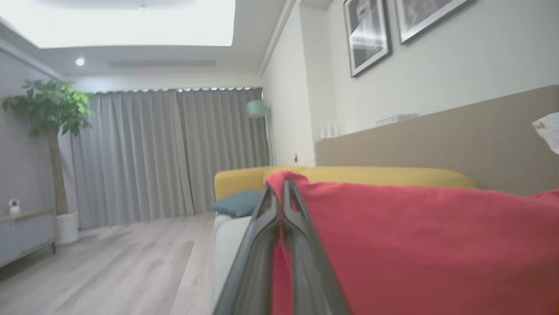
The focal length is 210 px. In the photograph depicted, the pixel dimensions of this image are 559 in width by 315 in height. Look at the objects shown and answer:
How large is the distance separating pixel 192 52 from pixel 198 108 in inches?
34.91

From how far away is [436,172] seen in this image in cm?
68.0

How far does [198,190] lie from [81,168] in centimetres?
176.3

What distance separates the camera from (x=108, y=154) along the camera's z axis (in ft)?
10.639

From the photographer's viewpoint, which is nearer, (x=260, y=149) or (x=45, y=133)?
(x=45, y=133)

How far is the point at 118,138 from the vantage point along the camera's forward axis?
3275 millimetres

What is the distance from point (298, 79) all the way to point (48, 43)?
2981 millimetres

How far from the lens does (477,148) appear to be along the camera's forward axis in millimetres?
691

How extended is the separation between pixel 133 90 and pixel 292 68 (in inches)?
104.74

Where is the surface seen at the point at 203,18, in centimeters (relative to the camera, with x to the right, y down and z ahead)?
(-86.5, -169.4, 237.5)

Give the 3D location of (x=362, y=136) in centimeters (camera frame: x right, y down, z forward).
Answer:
(49.9, -18.7, 128.6)

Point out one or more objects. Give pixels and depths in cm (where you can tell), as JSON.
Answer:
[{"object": "beige wall panel", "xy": [436, 139], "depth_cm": 83.0}, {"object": "garment", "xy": [414, 244]}, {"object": "blue cushion", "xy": [237, 204], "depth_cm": 170.9}]

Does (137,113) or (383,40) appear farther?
(137,113)

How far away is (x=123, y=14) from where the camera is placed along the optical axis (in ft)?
7.215

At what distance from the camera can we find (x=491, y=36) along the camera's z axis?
81.4 centimetres

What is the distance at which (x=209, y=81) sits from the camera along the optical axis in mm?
3614

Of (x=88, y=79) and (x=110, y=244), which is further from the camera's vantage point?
(x=88, y=79)

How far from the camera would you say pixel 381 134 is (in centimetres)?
113.1
